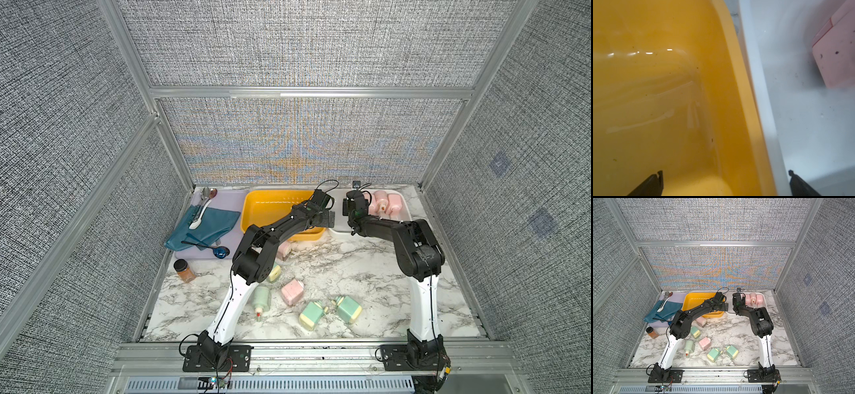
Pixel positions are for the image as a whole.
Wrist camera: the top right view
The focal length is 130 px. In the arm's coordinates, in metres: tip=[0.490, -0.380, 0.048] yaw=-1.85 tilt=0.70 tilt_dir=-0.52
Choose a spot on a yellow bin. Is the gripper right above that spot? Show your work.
Yellow bin: pixel (609, 87)
Where the gripper would land: (714, 169)
Gap right in the image ≈ -0.099 m
Gap up in the image ≈ 0.069 m
Image right, in the arm's axes = (cos(yaw), sin(yaw)) = (cos(-1.85), sin(-1.85)) = (-0.276, -0.961)
Image up, in the arm's axes = (-sin(yaw), cos(yaw)) = (0.961, -0.276)
Move = gap right * image right + gap up * image up = -0.099 * (-0.276, -0.961) + 0.069 * (0.961, -0.276) = (0.094, 0.076) m
New position = tip + move = (0.490, -0.380) + (0.094, 0.076) = (0.584, -0.304) m
Length of the move = sqrt(0.094^2 + 0.076^2) = 0.121 m
Lined up (within 0.02 m)? 0.121 >= 0.02, so no
